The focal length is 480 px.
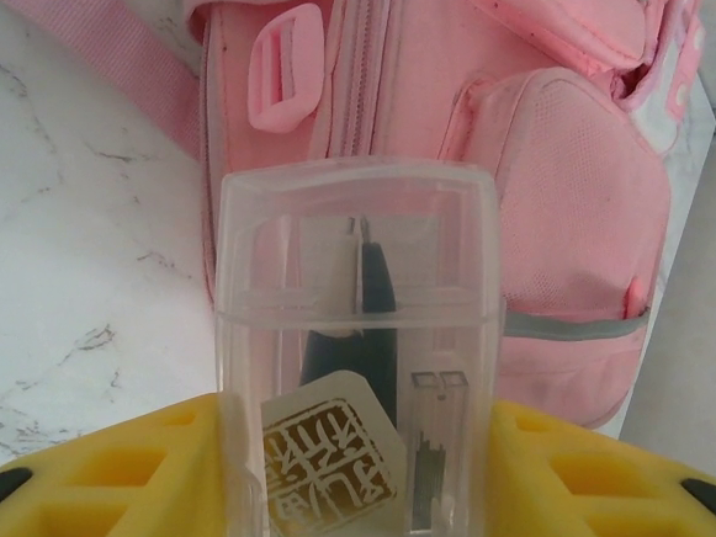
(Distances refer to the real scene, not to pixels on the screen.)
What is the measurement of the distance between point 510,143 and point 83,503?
136mm

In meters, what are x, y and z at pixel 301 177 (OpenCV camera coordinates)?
(-0.010, -0.016, 0.088)

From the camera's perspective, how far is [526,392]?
0.623ft

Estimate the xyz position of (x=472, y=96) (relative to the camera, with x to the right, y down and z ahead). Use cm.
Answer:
(3.6, -5.4, 15.1)

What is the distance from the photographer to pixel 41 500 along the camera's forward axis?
57mm

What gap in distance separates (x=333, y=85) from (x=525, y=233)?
80 millimetres

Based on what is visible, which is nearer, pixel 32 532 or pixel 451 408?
pixel 32 532

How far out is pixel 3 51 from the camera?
0.15 m

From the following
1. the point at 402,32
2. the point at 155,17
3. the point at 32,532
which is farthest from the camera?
the point at 155,17

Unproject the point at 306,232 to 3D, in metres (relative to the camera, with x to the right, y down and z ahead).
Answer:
(-0.009, -0.006, 0.084)

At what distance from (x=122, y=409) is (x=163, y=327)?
38mm

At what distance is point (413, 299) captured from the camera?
0.08 metres

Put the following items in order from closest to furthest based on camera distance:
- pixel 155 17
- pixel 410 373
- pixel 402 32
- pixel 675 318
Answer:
pixel 410 373 → pixel 402 32 → pixel 155 17 → pixel 675 318

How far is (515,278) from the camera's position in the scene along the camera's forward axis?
6.46 inches

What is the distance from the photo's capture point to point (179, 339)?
0.21 m

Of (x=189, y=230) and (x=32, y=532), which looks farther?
(x=189, y=230)

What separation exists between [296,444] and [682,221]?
0.70m

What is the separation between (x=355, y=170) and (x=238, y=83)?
0.298ft

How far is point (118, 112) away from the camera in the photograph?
0.578ft

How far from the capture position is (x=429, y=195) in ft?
0.29

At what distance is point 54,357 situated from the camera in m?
0.18

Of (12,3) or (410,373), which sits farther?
(12,3)

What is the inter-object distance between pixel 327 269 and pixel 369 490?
0.122 ft
